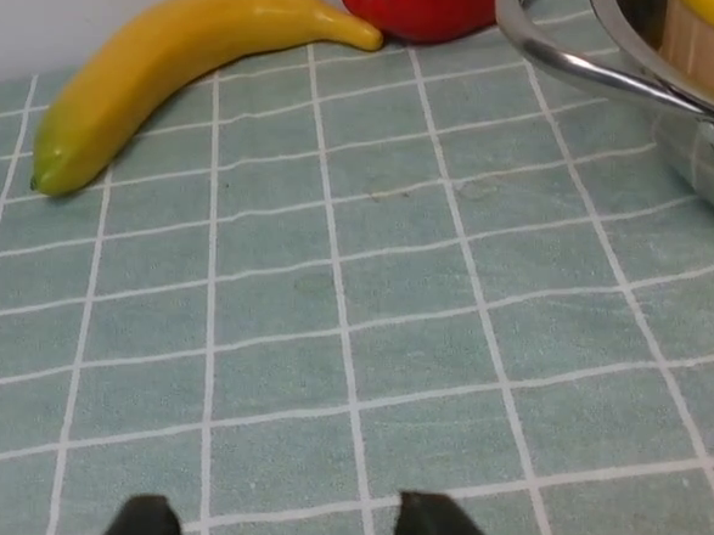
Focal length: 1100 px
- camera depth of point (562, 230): 40.1 centimetres
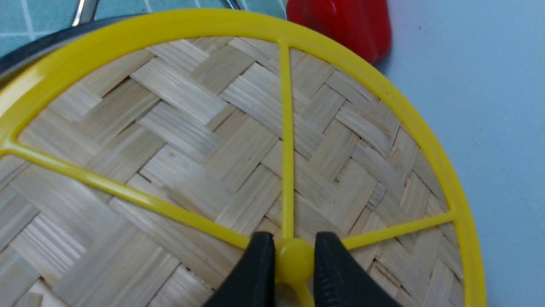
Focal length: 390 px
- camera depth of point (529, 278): 26.9 centimetres
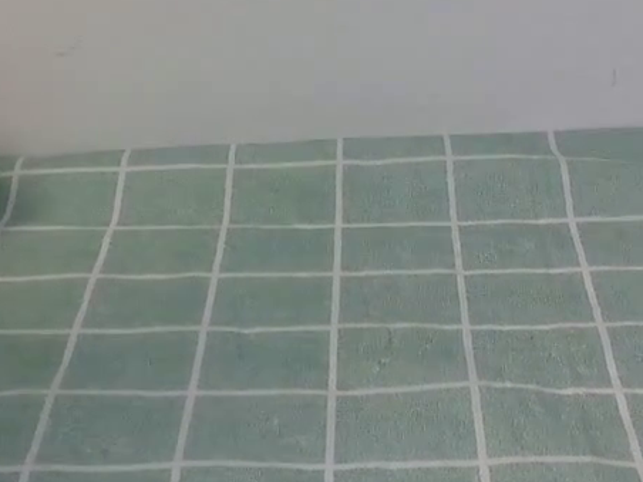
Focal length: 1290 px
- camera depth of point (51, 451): 40.3 centimetres
